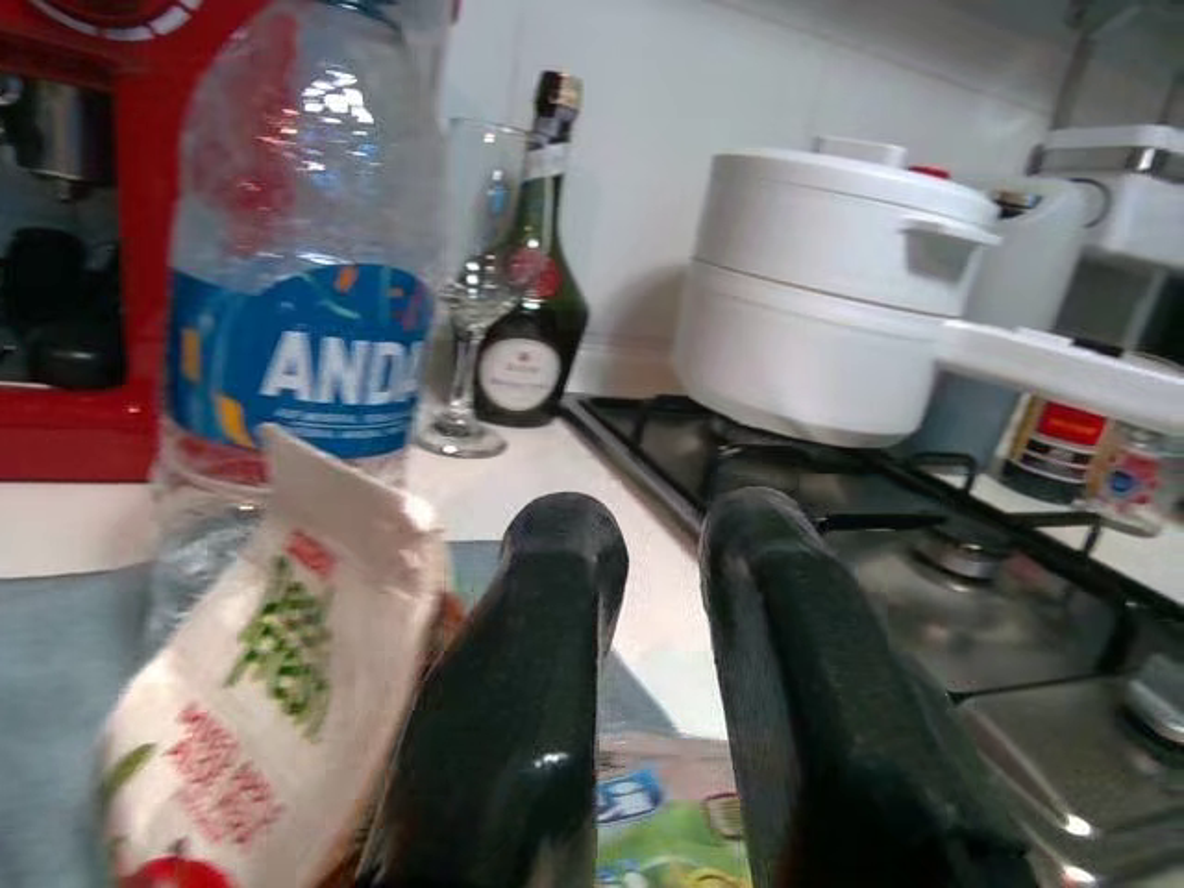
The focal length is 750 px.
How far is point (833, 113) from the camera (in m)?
0.697
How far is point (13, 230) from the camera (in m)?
0.451
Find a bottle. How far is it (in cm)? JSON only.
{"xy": [306, 226], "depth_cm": 16.6}
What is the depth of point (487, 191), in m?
0.505
